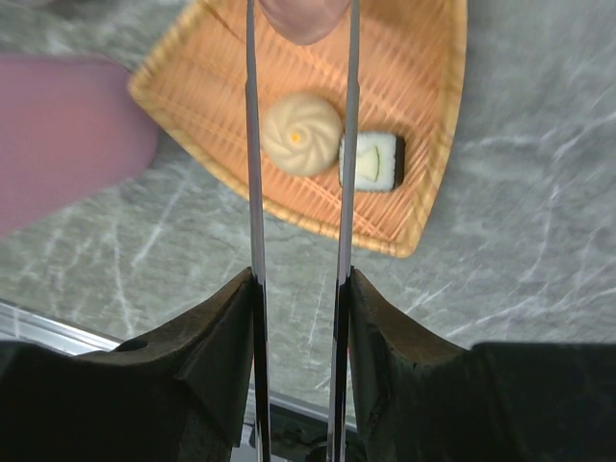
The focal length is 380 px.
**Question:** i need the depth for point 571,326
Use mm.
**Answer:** Somewhere near 325 mm.

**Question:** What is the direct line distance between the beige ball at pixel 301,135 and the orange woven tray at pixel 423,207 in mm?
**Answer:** About 98 mm, straight-line.

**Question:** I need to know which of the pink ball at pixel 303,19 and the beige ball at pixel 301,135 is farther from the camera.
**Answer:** Farther: the beige ball

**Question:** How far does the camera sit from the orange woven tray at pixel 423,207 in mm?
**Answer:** Roughly 264 mm.

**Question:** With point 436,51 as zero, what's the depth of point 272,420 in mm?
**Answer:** by 188 mm

